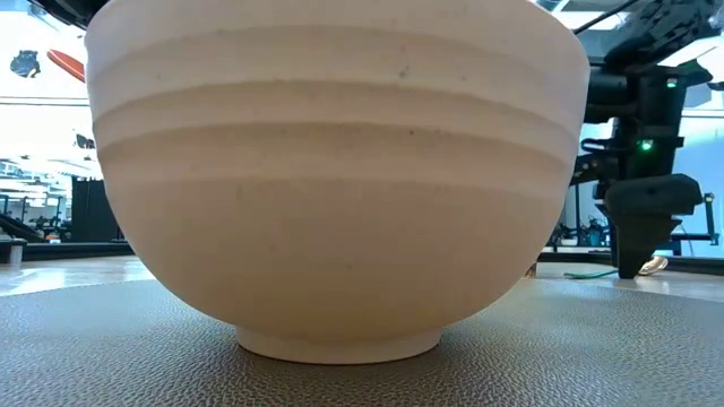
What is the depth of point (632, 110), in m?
0.365
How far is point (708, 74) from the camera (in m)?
0.356
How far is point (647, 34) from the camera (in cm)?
34.0
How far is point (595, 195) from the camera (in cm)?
45.2
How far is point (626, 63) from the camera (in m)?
0.366
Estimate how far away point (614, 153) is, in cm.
37.4
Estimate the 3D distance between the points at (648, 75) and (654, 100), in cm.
2.6
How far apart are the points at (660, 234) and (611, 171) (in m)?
0.073
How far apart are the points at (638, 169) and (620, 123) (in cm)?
5.0
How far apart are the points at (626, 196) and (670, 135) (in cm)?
9.9
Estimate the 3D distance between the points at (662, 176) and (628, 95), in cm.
8.7
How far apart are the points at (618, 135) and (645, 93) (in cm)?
4.4
